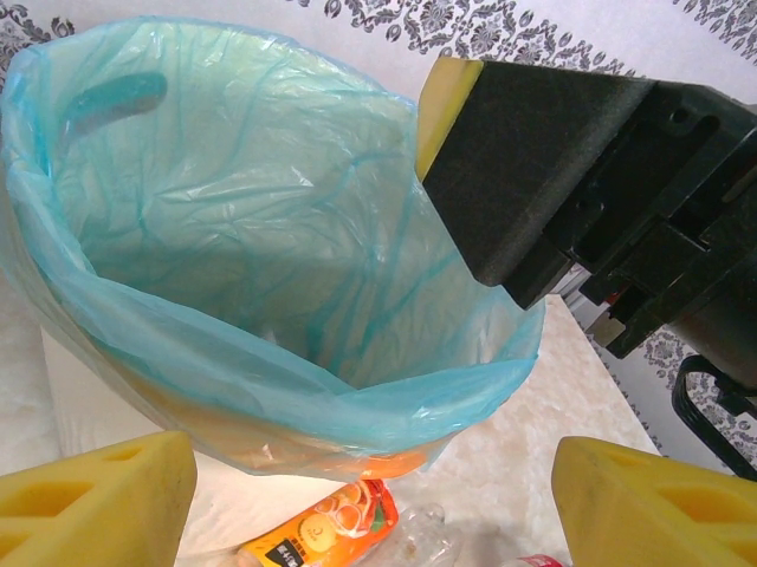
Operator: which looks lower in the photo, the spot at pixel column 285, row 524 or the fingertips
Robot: The spot at pixel column 285, row 524
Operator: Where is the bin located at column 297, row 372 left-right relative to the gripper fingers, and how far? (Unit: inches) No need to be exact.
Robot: Left by 1 in
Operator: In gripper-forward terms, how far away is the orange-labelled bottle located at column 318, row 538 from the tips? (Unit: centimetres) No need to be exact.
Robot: 16 cm
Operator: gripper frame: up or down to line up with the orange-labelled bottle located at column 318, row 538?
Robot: Down
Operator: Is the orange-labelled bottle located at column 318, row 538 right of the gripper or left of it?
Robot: Left
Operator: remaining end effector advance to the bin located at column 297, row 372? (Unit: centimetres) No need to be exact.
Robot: 5 cm
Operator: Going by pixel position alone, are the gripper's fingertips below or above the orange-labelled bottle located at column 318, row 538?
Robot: Above
